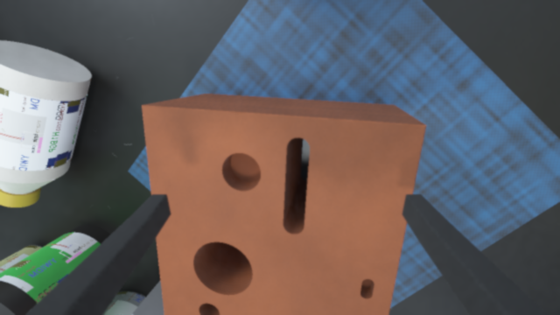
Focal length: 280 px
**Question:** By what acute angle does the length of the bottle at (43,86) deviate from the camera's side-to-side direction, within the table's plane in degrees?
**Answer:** about 62°

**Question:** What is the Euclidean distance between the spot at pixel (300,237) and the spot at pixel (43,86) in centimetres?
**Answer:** about 20 centimetres

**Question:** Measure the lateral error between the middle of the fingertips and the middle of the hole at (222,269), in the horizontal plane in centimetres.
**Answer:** about 7 centimetres

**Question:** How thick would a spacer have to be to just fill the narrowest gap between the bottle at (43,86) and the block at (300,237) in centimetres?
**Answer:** about 9 centimetres

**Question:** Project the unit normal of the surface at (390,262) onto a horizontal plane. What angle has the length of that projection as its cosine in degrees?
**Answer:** about 90°

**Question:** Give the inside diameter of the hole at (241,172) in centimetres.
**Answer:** about 2 centimetres

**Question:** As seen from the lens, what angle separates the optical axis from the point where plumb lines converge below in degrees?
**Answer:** about 20°

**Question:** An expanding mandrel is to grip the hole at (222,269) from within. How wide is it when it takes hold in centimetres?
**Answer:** about 4 centimetres

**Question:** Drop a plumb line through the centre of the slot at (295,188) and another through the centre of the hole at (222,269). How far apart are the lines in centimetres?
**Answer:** about 7 centimetres

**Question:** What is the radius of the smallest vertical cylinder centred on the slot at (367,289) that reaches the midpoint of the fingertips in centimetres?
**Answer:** about 7 centimetres

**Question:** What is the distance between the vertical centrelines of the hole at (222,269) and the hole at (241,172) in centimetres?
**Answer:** about 7 centimetres

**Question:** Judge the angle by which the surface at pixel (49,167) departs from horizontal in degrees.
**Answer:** about 77°

